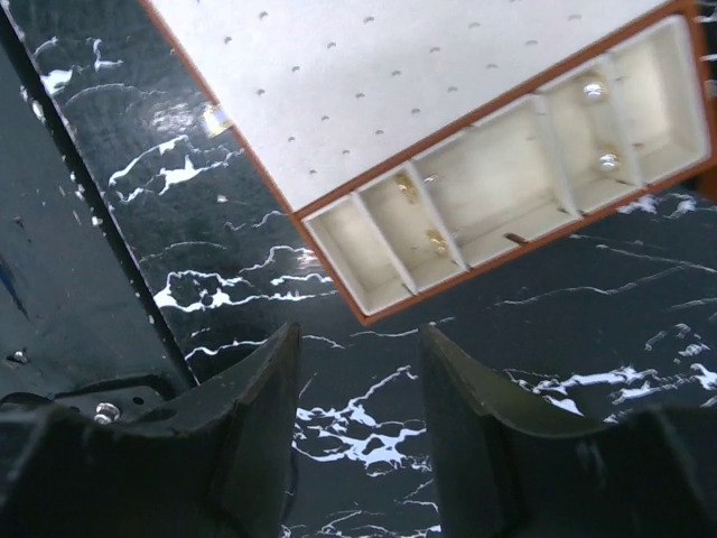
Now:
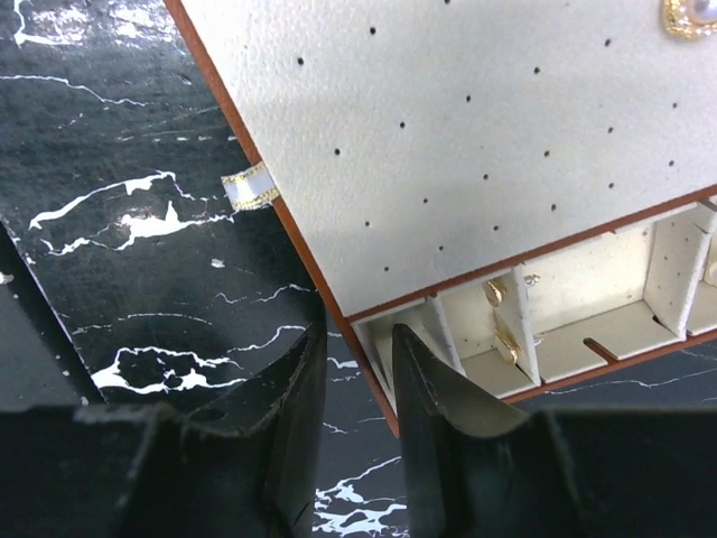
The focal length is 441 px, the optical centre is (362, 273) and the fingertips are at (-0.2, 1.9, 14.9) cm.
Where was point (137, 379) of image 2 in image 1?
[183, 299]
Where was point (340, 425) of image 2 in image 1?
[336, 340]
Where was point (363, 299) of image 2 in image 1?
[304, 196]
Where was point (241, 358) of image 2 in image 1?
[250, 276]
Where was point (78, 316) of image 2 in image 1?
[141, 248]
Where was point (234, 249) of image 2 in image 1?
[231, 186]
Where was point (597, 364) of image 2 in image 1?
[511, 247]
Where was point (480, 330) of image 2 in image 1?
[418, 236]
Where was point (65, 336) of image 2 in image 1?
[135, 265]
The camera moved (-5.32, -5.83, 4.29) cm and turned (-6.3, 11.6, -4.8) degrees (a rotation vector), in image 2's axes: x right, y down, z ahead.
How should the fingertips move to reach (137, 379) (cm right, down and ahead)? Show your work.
Match in image 1: (183, 299)
Lens distortion: small
Without the rotation = (183, 299) rotated by (6.3, -11.6, 4.8) degrees = (68, 230)
Parallax in y = 230 - 379 = -149 px
Pixels from centre = 230 - 273 = -43 px
Depth = (focal length * move down - pixels from centre * move ahead) / parallax = (441 * (-5.83) - (-43) * 4.29) / (-149) = (-2571.03 - (-184.47)) / (-149) = -2386.56 / (-149) = 16.0 cm
Right of the camera = (x - centre x) * depth / focal length = (137 - 362) * 16.0 / 441 = -8.2 cm
Down from the camera = (y - centre y) * depth / focal length = (379 - 273) * 16.0 / 441 = 3.8 cm
Offset = (right, down, depth) - fingertips = (-8.2, 3.8, 16.0) - (-0.2, 1.9, 14.9) = (-8.0, 1.9, 1.1) cm
If I closed now, would that point be between the fingertips? no
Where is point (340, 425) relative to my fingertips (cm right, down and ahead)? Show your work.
Match in image 1: (336, 340)
Lens distortion: small
Without the rotation = (336, 340) rotated by (6.3, -11.6, 4.8) degrees = (241, 286)
Parallax in y = 286 - 425 = -139 px
Pixels from centre = 286 - 273 = 13 px
Depth = (focal length * move down - pixels from centre * move ahead) / parallax = (441 * (-5.83) - 13 * 4.29) / (-139) = (-2571.03 - 55.77) / (-139) = -2626.8 / (-139) = 18.9 cm
Right of the camera = (x - centre x) * depth / focal length = (340 - 362) * 18.9 / 441 = -0.9 cm
Down from the camera = (y - centre y) * depth / focal length = (425 - 273) * 18.9 / 441 = 6.5 cm
Offset = (right, down, depth) - fingertips = (-0.9, 6.5, 18.9) - (-0.2, 1.9, 14.9) = (-0.7, 4.6, 4.0) cm
If I closed now, would that point be between the fingertips? no
